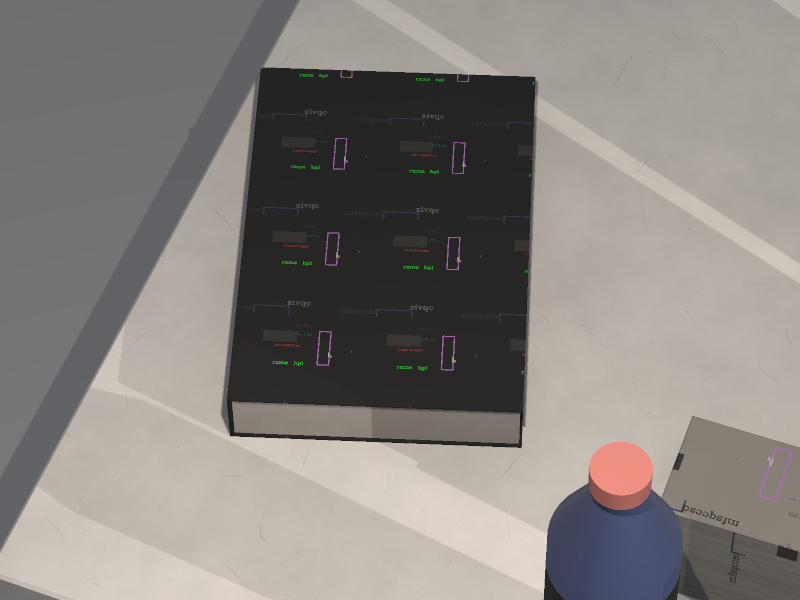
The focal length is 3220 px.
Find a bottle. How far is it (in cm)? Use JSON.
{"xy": [614, 534], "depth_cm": 152.9}
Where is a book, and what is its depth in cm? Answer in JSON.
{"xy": [385, 259], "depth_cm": 180.0}
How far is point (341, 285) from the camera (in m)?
1.79
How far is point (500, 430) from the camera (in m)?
1.76
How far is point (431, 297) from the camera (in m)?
1.78
